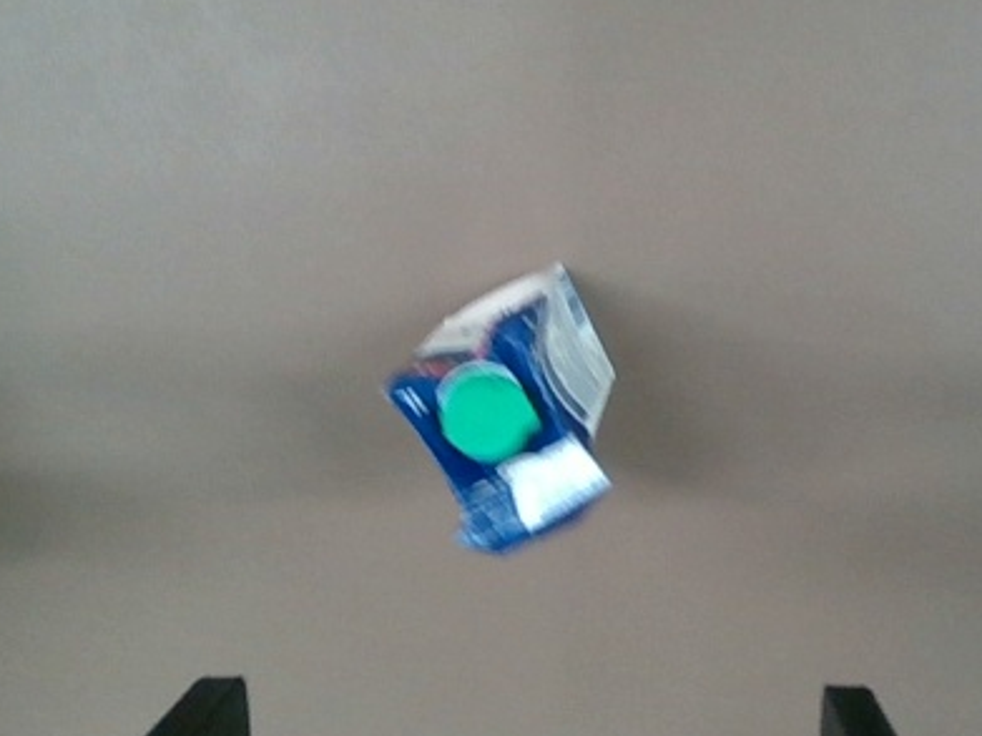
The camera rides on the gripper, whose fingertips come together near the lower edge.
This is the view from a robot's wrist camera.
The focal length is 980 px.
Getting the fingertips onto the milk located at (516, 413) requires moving 2.3 cm left, 1.3 cm up and 21.6 cm forward.
